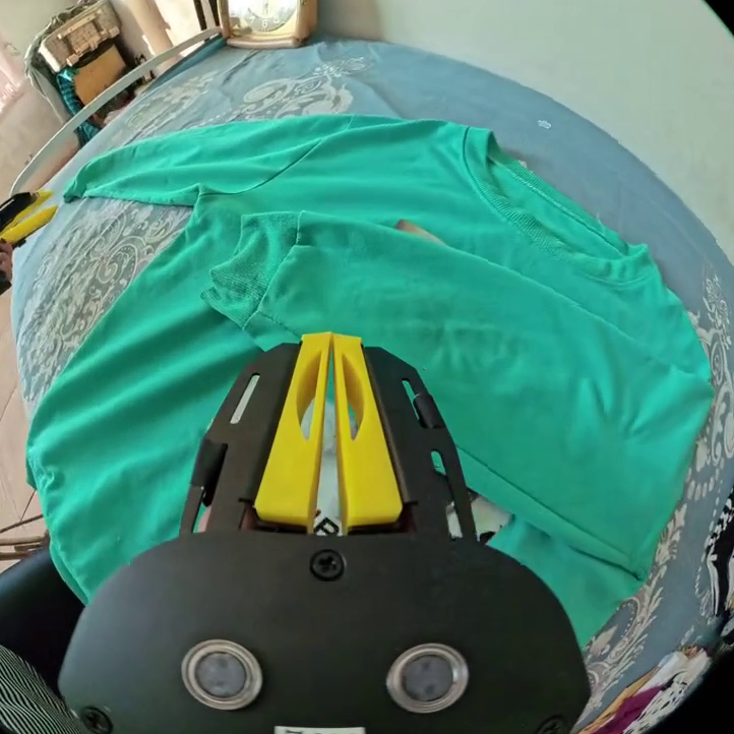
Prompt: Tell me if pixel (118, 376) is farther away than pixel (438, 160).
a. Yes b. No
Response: b. No

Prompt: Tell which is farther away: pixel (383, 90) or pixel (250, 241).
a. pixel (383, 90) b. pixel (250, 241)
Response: a. pixel (383, 90)

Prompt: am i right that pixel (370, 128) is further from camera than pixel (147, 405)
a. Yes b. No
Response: a. Yes

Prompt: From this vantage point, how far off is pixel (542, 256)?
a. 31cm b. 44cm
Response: a. 31cm

